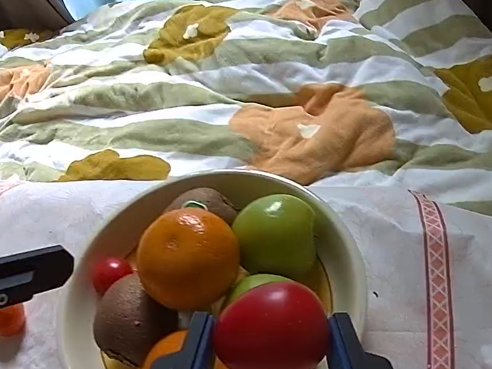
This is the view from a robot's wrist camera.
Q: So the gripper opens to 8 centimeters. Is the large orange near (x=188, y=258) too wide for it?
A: No.
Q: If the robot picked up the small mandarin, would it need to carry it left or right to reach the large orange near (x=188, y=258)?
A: right
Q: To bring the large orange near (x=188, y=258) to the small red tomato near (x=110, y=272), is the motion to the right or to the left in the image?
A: left
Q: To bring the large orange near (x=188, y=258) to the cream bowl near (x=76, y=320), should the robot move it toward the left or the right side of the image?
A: left
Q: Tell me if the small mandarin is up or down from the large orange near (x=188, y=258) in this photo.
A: down
